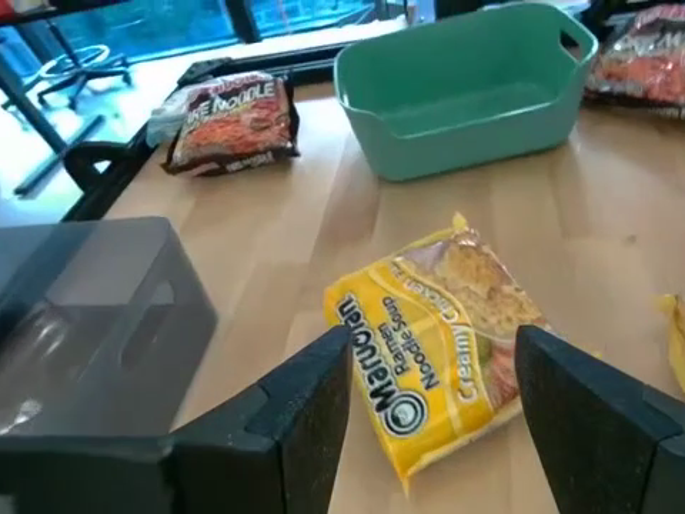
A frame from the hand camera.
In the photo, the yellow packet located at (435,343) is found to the right of the gripper.
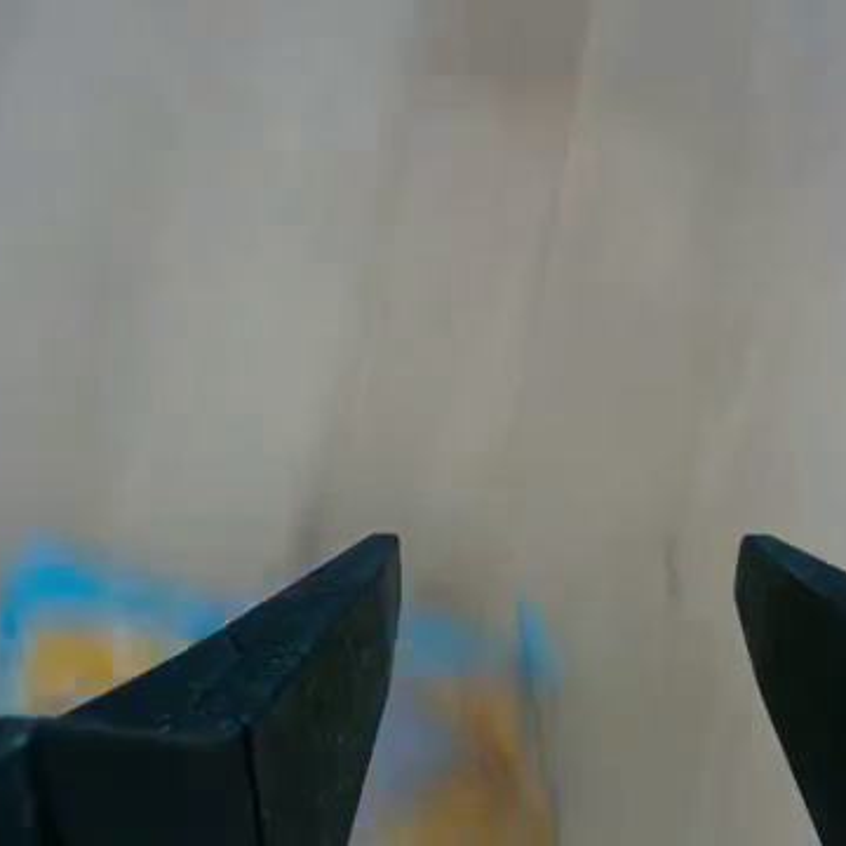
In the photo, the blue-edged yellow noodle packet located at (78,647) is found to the left of the gripper.
